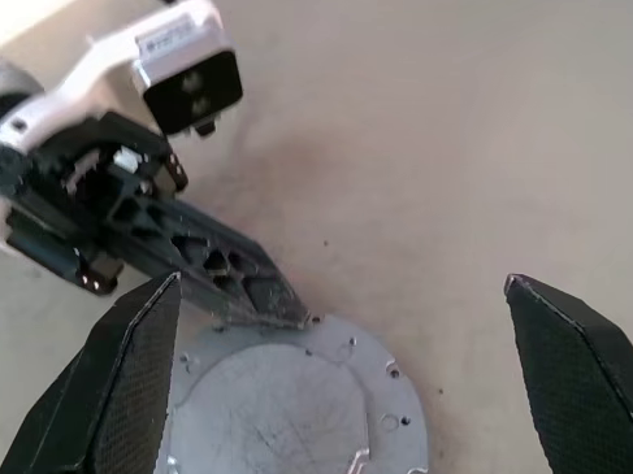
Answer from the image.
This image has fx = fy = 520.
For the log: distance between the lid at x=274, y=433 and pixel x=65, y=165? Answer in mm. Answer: 110 mm
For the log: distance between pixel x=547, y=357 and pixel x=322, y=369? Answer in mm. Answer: 98 mm
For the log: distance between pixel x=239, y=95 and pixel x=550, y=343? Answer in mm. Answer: 163 mm
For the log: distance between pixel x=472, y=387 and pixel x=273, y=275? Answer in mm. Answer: 82 mm
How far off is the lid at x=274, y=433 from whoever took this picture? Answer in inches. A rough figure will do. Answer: 7 in
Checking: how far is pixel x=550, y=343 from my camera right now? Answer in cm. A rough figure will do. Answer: 9 cm
